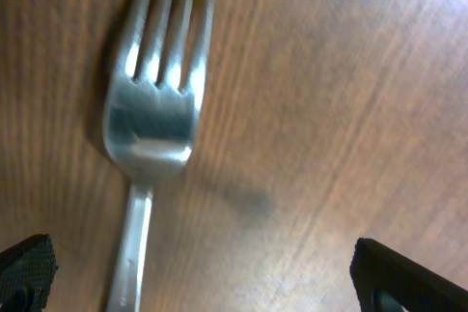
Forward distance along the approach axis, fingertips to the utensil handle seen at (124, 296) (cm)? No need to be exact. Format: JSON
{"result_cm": 4}
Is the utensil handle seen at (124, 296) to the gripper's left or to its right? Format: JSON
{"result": "left"}
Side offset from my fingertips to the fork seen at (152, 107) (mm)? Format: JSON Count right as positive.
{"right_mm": -14}
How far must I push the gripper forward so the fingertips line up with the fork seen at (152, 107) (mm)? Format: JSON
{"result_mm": 16}
